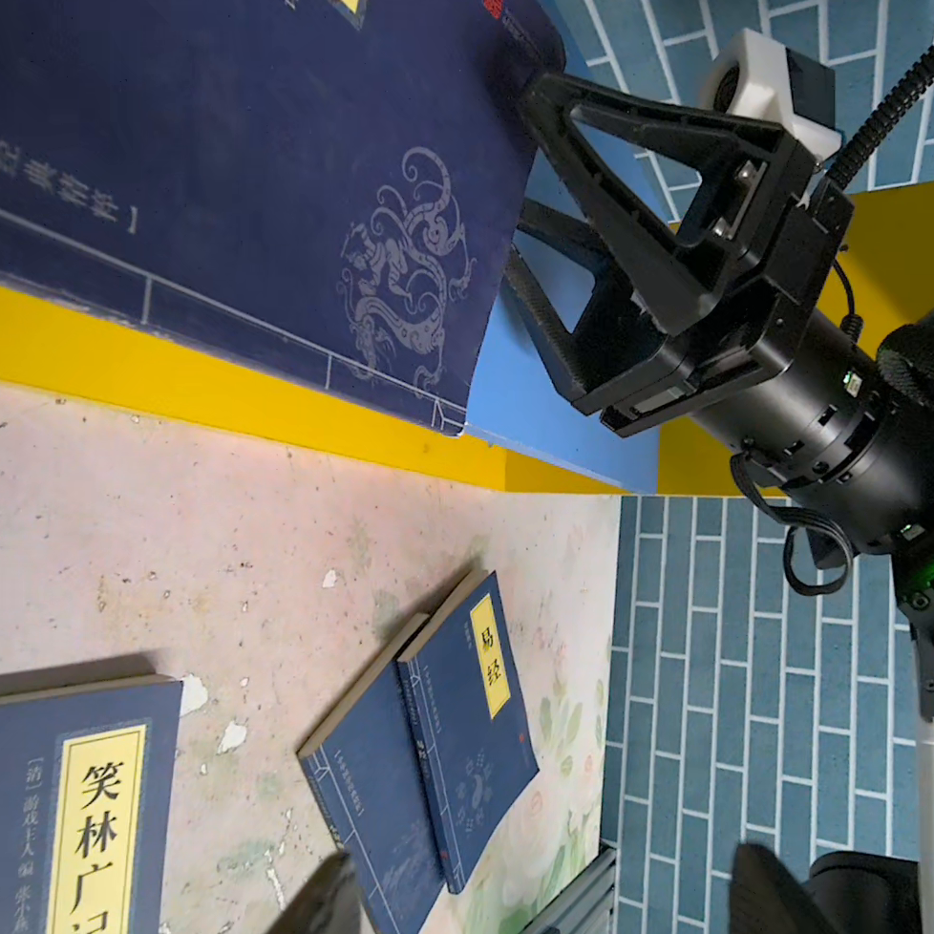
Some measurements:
To bring the tool in line with the thin navy book at pixel x=354, y=754, nudge it left.
In the gripper's forward direction, the gap from the tips to the thin navy book at pixel x=354, y=754 measures 22 cm.
